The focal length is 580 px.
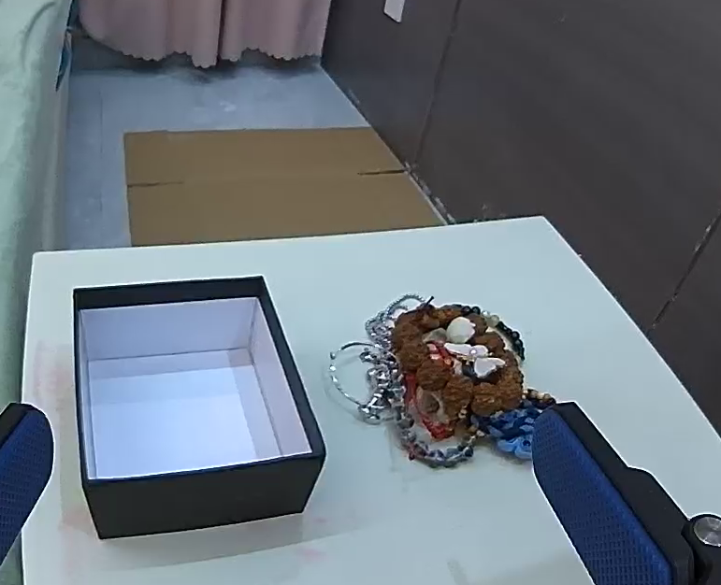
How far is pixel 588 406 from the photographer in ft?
1.216

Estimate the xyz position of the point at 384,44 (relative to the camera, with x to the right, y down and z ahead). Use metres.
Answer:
(0.077, -0.663, 1.449)

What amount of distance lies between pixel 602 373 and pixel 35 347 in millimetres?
383

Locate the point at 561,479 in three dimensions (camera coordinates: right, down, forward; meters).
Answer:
(0.037, 0.035, 0.098)

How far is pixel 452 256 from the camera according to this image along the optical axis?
46.0 centimetres

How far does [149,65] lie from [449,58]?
999 mm

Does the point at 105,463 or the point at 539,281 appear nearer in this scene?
the point at 105,463

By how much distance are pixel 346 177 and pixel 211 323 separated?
1082 millimetres

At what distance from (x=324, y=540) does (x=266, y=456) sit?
0.056m

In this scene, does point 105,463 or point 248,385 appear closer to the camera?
point 105,463

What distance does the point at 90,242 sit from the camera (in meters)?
1.019

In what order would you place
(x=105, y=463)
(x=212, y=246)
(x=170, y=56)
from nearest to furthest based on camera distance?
(x=105, y=463)
(x=212, y=246)
(x=170, y=56)

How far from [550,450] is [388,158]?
141.4 centimetres

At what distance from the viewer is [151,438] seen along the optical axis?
286mm

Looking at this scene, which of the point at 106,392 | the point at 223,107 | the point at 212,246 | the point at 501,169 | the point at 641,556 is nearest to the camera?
the point at 641,556

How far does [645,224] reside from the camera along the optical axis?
80.0 centimetres

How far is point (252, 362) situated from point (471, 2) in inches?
40.61

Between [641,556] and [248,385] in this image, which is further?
[248,385]

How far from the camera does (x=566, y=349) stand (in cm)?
40.7

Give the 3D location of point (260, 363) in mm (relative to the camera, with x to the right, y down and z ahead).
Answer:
(-56, 40, 320)

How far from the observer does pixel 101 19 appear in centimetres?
142.2

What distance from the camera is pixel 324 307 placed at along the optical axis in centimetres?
39.2

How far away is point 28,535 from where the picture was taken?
0.226 m
